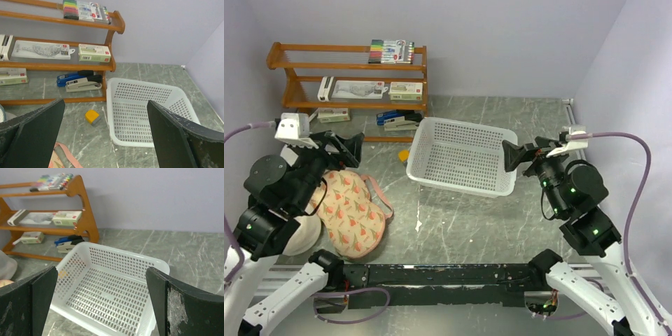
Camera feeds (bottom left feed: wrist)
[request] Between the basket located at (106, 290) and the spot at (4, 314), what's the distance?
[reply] 48.1 centimetres.
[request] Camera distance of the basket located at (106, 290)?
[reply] 54.0 centimetres.
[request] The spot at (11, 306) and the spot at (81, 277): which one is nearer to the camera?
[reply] The spot at (11, 306).
